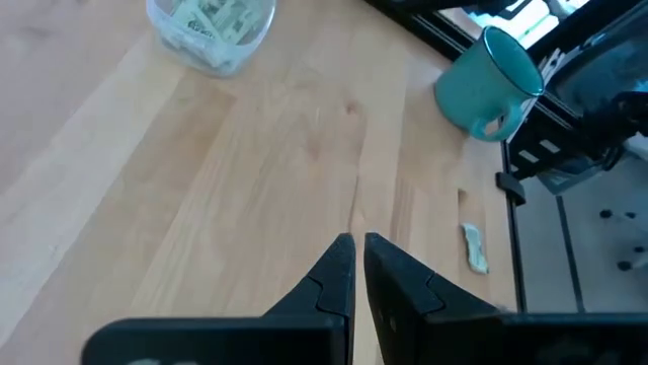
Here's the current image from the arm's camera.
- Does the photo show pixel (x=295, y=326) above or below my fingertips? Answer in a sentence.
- Pixel (x=295, y=326) appears below the fingertips in the photo.
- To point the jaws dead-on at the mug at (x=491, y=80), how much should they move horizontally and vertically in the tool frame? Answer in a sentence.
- Move the gripper 7.4 inches to the right and 1.6 inches up.
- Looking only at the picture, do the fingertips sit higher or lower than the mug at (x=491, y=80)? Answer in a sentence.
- In the picture, the fingertips appear lower than the mug at (x=491, y=80).
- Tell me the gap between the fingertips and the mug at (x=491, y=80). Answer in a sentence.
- I'd put it at 14.7 inches.
